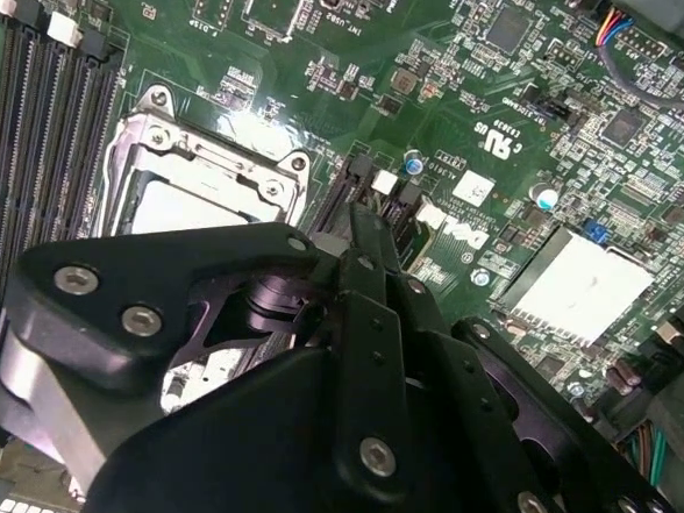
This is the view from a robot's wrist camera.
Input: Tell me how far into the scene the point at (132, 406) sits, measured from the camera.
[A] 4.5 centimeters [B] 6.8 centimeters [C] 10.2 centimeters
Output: B
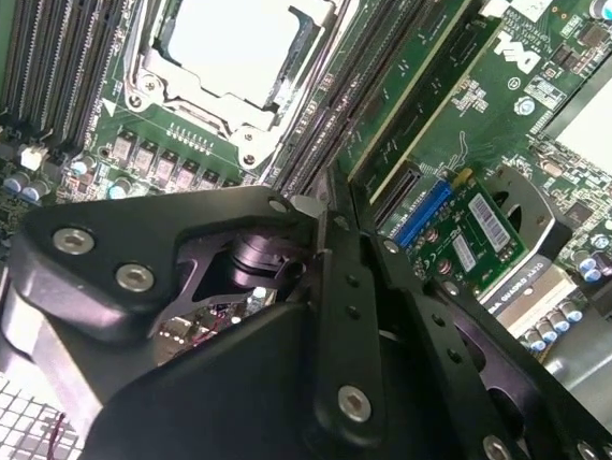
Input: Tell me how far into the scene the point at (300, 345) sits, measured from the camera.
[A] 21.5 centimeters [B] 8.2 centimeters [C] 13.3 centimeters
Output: B
